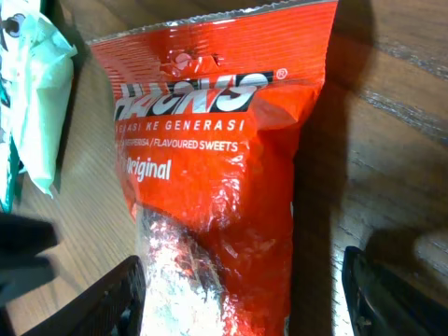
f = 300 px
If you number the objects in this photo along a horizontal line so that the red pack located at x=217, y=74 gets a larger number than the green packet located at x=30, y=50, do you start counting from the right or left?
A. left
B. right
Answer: A
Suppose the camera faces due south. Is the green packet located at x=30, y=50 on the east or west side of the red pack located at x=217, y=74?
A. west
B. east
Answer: B
